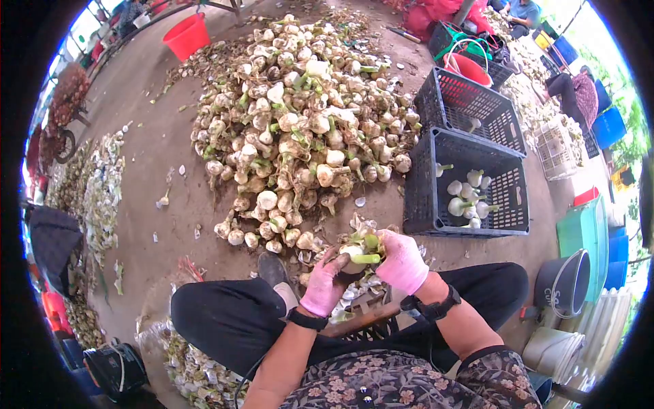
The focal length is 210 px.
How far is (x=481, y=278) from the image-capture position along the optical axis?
0.36 metres

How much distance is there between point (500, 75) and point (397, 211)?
1.05m

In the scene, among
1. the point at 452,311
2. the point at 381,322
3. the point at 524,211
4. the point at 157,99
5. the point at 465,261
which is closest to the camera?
the point at 452,311

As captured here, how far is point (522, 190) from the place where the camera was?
54.5 cm

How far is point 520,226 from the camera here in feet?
1.75

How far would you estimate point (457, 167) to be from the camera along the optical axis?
71.3 centimetres

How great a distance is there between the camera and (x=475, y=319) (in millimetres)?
245

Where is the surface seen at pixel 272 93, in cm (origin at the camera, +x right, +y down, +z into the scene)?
(-20.3, -33.2, 55.7)

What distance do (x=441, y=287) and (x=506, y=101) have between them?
36.08 inches

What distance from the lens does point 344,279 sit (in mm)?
365

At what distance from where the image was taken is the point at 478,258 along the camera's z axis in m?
0.70

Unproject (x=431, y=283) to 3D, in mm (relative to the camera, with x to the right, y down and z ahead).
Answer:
(147, 131, 291)

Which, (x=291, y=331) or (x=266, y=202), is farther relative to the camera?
(x=266, y=202)

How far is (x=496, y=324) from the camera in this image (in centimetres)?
31.6

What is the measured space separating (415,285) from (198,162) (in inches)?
34.25

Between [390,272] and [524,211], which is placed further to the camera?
[524,211]

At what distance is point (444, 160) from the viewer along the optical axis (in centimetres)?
69.6

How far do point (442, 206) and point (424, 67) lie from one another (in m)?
0.77

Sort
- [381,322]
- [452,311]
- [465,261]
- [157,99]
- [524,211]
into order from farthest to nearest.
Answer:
[157,99] > [465,261] > [524,211] > [381,322] > [452,311]

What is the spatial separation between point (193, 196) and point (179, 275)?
0.32 metres

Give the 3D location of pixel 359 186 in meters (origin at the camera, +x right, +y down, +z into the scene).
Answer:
(0.071, -0.052, 0.712)

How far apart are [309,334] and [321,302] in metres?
0.06

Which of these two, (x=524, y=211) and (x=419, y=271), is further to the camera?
(x=524, y=211)
